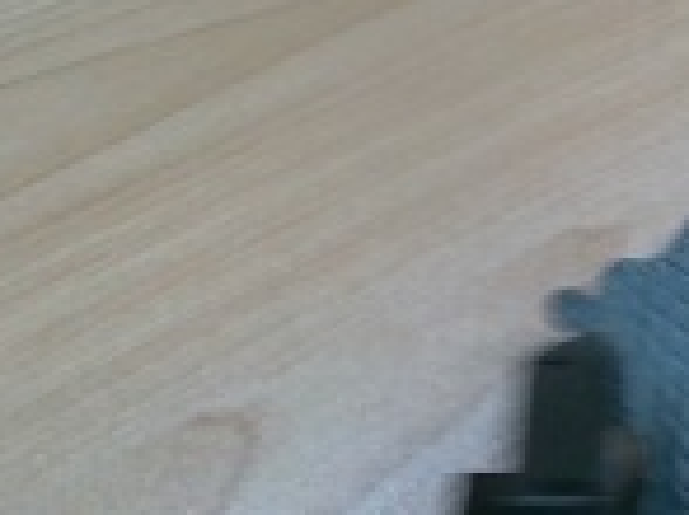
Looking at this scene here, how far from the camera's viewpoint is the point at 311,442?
0.12 metres

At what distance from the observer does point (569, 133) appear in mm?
138

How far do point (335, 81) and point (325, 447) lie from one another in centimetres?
5.7

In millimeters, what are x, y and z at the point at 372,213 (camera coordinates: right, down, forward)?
(4, -6, 138)

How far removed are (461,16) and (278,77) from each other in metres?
0.03

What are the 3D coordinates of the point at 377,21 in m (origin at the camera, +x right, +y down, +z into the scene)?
(0.006, -0.035, 0.157)

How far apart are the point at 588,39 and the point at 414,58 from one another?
25mm

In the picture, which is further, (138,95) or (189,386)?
(138,95)

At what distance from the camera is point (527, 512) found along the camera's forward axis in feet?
0.24

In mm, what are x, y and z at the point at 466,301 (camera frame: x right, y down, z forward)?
(15, 5, 127)

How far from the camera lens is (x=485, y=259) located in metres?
0.13

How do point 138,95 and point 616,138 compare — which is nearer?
point 616,138

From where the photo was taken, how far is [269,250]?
0.14m

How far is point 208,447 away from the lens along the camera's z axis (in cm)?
12.5

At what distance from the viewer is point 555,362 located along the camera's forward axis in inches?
3.69

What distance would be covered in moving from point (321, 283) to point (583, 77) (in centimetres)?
4.7

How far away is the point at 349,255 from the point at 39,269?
0.04 metres

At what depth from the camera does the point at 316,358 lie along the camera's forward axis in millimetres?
128

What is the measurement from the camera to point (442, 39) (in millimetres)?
152

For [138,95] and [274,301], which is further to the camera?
[138,95]

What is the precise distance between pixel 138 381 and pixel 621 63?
77 mm
